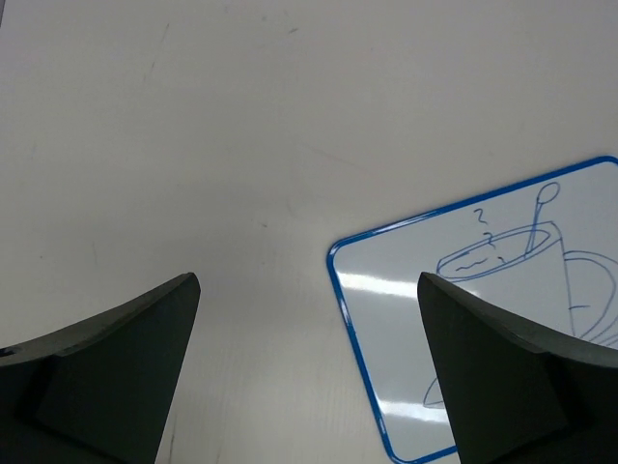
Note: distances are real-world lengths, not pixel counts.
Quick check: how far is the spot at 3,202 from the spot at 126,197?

It's about 10.8 centimeters.

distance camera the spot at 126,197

I'd say 33.3 centimeters.

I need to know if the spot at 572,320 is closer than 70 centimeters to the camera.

yes

